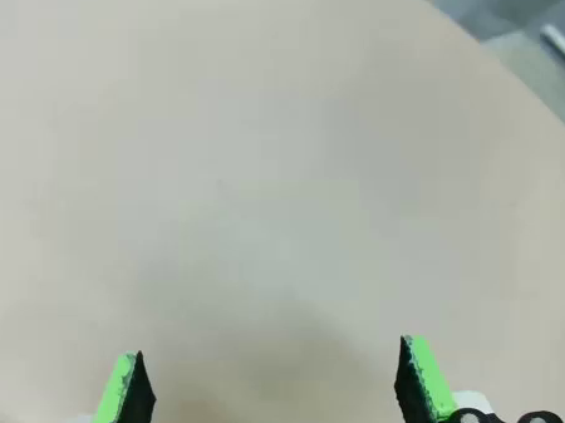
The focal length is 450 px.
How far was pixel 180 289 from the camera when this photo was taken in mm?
239

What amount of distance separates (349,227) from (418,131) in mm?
82

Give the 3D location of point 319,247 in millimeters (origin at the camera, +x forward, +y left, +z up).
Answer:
(257, -21, -20)

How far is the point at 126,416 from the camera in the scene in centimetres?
11.4

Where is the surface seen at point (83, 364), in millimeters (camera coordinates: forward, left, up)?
(221, 108, -82)

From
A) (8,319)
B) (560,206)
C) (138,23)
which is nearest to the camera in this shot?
(8,319)

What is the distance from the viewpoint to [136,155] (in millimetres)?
248

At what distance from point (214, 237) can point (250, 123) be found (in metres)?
0.070

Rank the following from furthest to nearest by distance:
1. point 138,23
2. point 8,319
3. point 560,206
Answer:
point 560,206 > point 138,23 > point 8,319

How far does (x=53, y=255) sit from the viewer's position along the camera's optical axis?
229 mm

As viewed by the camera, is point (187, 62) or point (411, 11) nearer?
point (187, 62)

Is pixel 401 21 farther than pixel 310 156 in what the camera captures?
Yes

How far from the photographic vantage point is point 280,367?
9.48 inches

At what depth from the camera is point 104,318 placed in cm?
22.8

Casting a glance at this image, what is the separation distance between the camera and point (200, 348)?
235 millimetres

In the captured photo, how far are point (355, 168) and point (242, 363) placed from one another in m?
0.130

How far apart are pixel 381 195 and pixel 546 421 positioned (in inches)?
7.37

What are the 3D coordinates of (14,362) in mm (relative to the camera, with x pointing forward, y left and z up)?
(213, 149, -82)

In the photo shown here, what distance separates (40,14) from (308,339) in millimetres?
268

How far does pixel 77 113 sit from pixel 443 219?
0.232 metres

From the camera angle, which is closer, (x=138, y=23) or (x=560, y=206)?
(x=138, y=23)

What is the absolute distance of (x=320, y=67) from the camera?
27.9 centimetres

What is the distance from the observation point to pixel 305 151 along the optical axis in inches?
10.50
